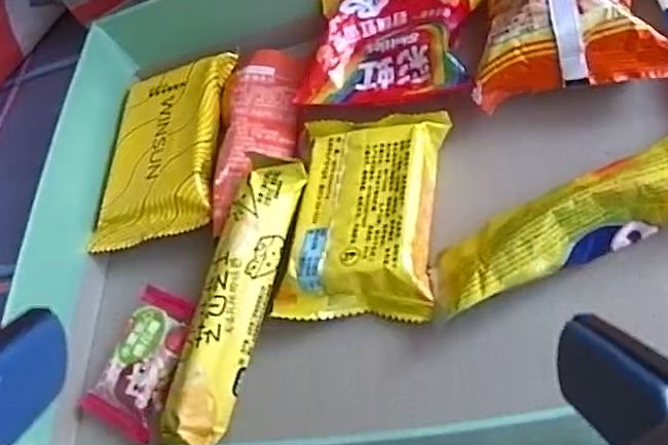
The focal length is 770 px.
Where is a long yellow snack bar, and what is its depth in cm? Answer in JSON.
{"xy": [242, 275], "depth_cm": 29.2}
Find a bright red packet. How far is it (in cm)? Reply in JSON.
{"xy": [384, 48], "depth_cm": 34.1}
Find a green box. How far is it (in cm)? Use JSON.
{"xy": [344, 401], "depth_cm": 27.0}
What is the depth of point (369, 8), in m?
0.36
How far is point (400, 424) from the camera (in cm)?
25.6
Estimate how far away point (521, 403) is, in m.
0.24
